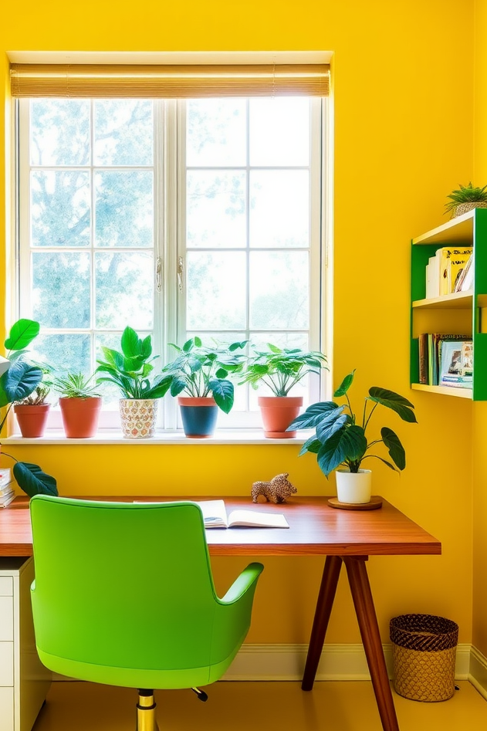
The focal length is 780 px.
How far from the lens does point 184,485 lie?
2.98 metres

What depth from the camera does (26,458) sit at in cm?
294

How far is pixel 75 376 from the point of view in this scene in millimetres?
2955

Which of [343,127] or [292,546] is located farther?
[343,127]

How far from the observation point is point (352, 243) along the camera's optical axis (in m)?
3.04

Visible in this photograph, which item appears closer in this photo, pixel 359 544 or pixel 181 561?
pixel 181 561

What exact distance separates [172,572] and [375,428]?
1.39 metres

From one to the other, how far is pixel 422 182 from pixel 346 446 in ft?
3.71

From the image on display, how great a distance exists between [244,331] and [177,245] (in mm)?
434

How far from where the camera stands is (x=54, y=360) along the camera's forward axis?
311cm

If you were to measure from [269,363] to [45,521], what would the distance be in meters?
1.29

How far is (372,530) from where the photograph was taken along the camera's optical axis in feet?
7.85

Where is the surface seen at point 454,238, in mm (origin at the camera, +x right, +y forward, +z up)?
(770, 2934, 459)

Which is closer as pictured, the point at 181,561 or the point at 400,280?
the point at 181,561

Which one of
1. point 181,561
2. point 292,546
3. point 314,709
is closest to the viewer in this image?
point 181,561

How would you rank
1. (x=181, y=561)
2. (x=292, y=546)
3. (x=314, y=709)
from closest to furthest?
1. (x=181, y=561)
2. (x=292, y=546)
3. (x=314, y=709)

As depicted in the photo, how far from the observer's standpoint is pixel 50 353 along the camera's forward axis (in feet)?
10.2

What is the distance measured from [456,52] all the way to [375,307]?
1007 millimetres

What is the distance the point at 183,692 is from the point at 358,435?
47.5 inches

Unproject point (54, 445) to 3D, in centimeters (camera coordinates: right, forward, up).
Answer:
(-73, 295, -31)

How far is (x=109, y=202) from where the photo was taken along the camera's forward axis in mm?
3159

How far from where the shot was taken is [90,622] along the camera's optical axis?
6.26 feet

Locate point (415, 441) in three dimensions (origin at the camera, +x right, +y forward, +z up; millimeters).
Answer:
(665, 3050, -299)
